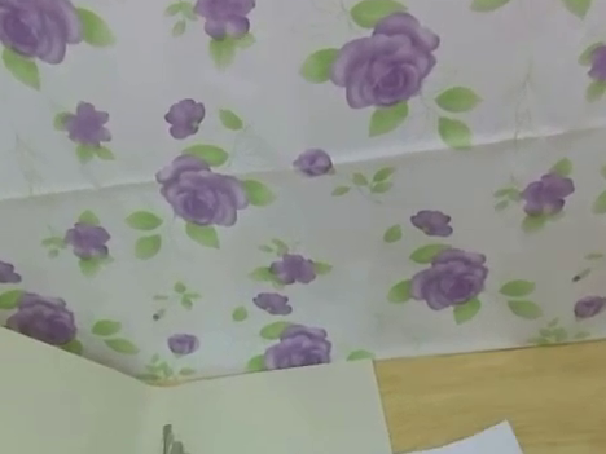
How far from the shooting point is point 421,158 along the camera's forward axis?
1.929 ft

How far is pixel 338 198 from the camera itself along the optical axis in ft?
2.019

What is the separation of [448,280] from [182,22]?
0.381 meters

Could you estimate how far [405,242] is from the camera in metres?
0.646

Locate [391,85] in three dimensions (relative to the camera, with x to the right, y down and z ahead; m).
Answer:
(0.074, -0.130, 0.548)

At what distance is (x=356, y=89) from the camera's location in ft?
1.796

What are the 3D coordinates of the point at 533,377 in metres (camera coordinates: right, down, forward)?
(0.253, 0.184, 0.687)

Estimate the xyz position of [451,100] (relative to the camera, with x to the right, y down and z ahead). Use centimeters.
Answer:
(12.6, -11.7, 55.6)

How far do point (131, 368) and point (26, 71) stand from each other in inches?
14.99

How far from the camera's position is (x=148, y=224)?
633 millimetres

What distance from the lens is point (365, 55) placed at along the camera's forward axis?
0.533 meters

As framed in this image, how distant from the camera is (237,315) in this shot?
70.0 centimetres

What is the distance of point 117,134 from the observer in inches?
22.97

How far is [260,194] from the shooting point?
61.0 cm
